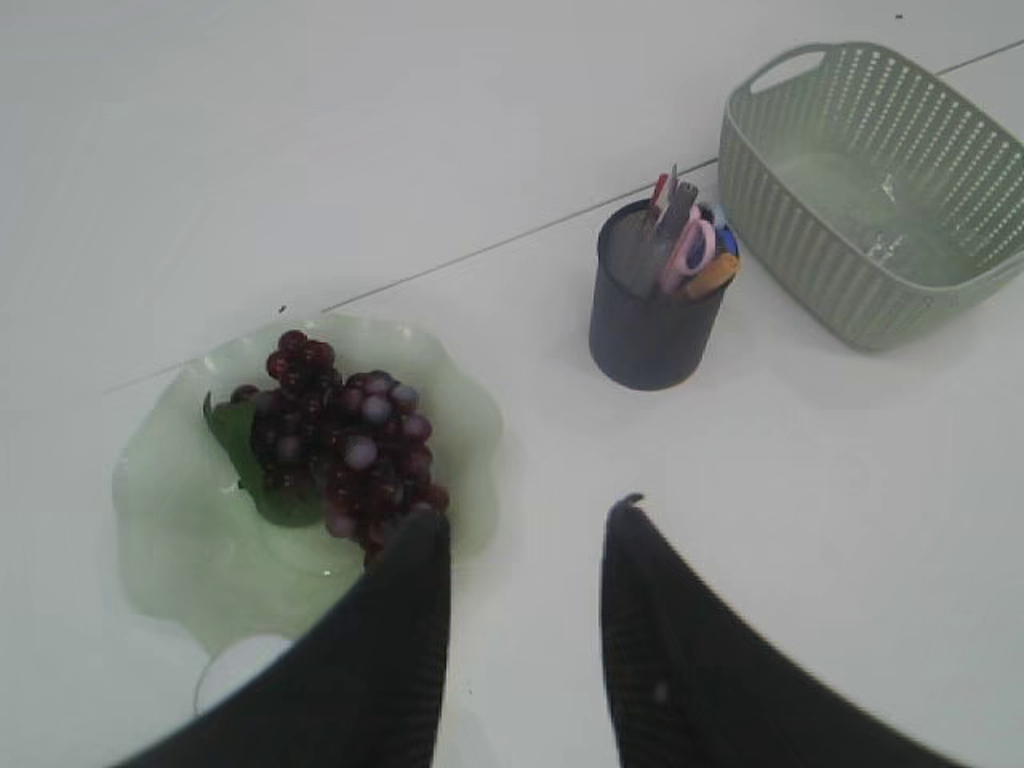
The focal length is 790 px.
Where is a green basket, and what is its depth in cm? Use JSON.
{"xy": [872, 188], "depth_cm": 61.7}
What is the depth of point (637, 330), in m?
0.47
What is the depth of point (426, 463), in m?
0.45
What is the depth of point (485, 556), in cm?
47.3
